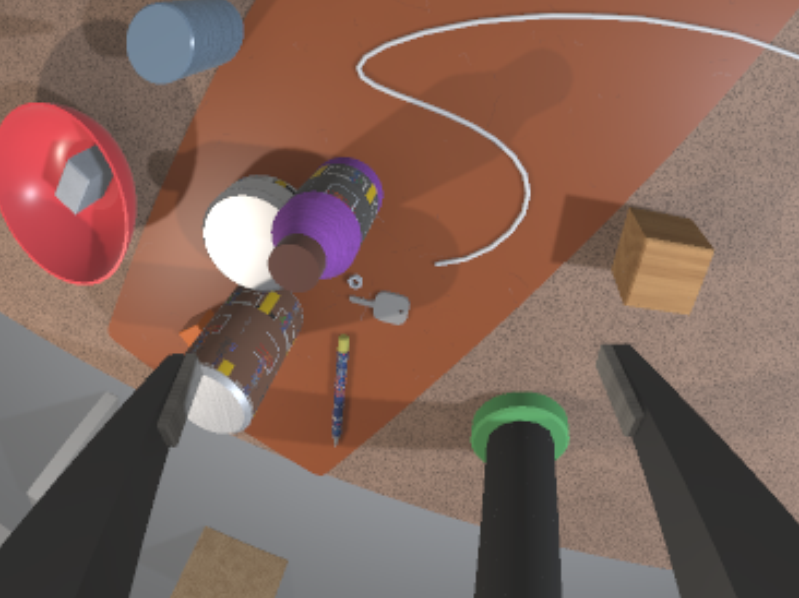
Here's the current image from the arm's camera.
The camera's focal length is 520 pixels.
Measured from the fingertips, the can at (245, 230) is 290 millimeters away.
To bring the tool in line with the bottle, nudge it left.
To reach the block at (660, 260), the hand has to go right.
In the photo, the cylinder at (182, 38) is found to the left of the gripper.
The axial distance from the jaws to the spot at (693, 73) is 234 millimeters.
